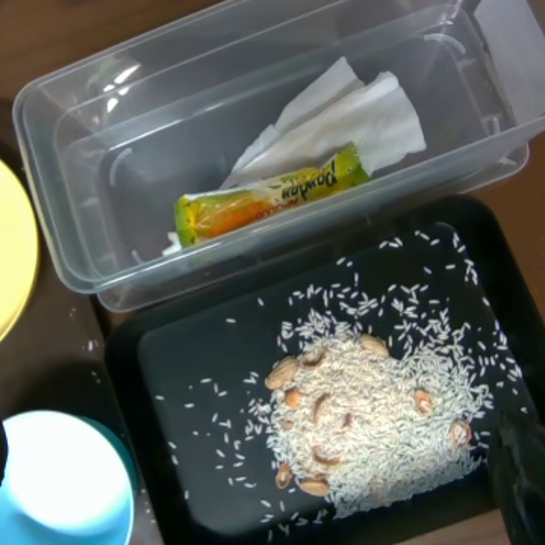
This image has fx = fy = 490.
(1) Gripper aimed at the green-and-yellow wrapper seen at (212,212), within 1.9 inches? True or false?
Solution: True
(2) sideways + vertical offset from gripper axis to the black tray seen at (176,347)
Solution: Left by 1.9 inches / down by 5.0 inches
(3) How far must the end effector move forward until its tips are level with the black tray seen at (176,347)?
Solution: 9.0 inches
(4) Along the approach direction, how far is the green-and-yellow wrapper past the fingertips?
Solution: 9.6 inches
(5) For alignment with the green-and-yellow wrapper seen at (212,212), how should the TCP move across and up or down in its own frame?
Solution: Left by 0.8 inches / down by 1.2 inches
